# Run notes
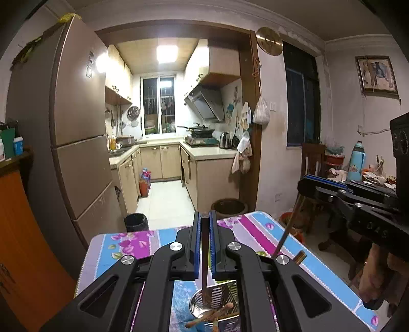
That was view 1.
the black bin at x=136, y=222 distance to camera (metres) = 1.5
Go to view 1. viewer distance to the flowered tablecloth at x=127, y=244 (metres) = 0.5
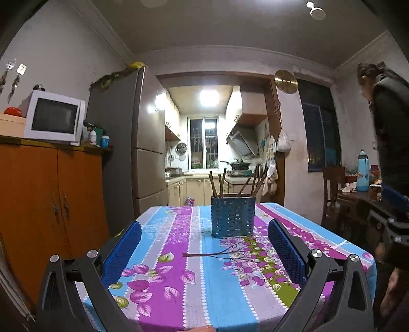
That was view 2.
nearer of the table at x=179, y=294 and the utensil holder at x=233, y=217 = table
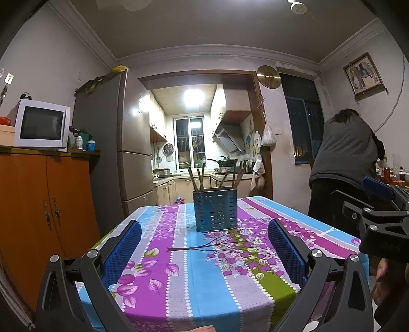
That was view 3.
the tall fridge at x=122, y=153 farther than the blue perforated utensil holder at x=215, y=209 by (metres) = 0.5
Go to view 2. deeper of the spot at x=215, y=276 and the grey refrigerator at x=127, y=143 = grey refrigerator at x=127, y=143
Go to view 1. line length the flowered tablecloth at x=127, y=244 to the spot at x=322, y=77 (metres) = 2.7
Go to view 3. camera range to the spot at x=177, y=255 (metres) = 0.4
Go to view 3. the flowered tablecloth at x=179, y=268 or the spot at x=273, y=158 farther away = spot at x=273, y=158
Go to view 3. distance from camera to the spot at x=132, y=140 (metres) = 1.1
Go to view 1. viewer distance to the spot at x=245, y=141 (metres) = 1.5
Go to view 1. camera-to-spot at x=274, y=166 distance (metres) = 1.5
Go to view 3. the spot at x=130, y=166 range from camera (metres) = 1.1
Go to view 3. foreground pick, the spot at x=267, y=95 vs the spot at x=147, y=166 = spot at x=147, y=166
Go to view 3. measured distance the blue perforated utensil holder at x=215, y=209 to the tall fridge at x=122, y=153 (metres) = 0.8
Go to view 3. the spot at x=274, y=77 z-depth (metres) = 1.7
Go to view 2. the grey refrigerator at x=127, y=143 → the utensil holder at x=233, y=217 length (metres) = 0.9
